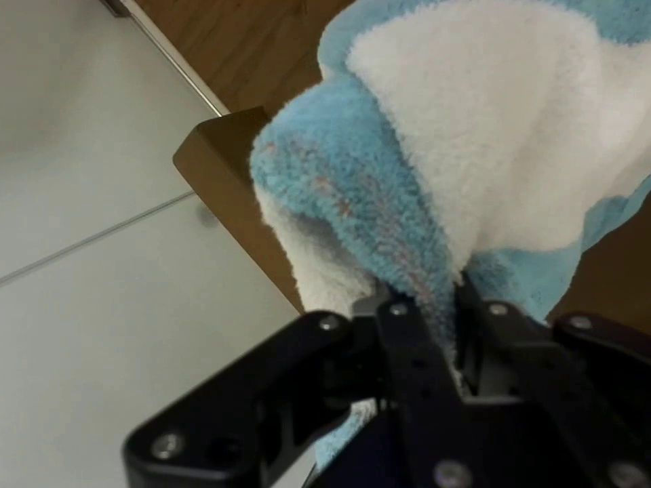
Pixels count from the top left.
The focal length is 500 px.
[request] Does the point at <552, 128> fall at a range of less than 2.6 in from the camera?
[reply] no
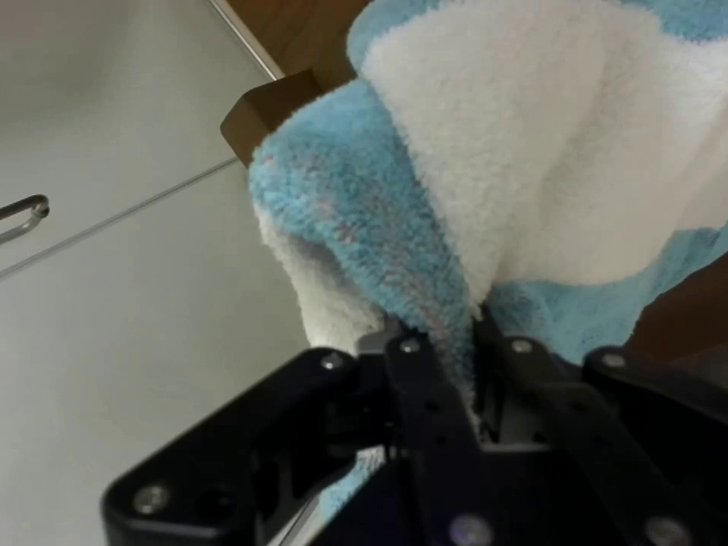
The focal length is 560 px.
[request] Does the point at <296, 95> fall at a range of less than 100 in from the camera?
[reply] yes
